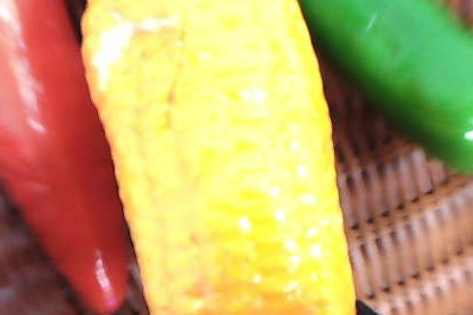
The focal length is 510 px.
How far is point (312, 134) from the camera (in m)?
0.086
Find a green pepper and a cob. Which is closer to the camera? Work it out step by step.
Green pepper: pixel (404, 46), depth ≈ 13.5 cm
Cob: pixel (234, 204), depth ≈ 8.0 cm
Depths: 8.0 < 13.5
Closer to the camera: cob
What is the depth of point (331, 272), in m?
0.086
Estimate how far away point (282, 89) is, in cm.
8.3
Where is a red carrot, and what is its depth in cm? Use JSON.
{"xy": [19, 114], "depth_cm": 12.9}
